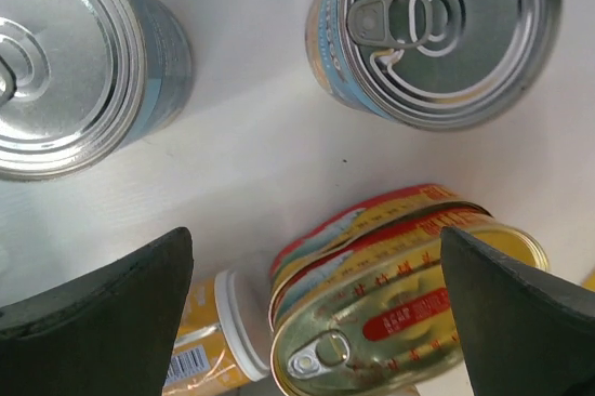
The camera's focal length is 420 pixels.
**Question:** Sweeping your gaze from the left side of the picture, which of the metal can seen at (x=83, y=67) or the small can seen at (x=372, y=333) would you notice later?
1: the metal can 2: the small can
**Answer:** 2

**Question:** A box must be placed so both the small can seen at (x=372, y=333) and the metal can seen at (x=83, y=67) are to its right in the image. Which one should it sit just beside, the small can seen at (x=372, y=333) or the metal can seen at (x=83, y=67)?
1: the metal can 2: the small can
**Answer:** 1

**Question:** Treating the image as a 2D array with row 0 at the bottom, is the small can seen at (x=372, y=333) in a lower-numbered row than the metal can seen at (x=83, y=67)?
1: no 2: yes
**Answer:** 2

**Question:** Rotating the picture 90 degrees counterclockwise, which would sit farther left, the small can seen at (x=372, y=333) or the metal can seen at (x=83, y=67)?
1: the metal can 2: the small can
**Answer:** 1

